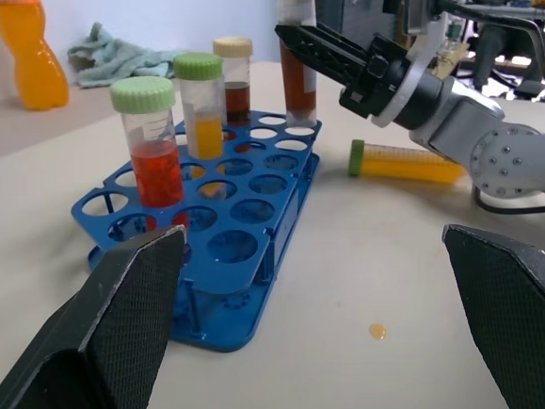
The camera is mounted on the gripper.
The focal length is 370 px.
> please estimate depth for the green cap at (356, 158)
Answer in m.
approx. 0.347 m
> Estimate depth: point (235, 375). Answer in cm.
approx. 18.6 cm
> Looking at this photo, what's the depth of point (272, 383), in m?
approx. 0.183 m
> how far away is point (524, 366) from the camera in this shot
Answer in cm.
approx. 6.8 cm
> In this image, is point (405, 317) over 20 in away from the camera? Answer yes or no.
no
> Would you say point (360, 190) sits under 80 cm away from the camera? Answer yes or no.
yes
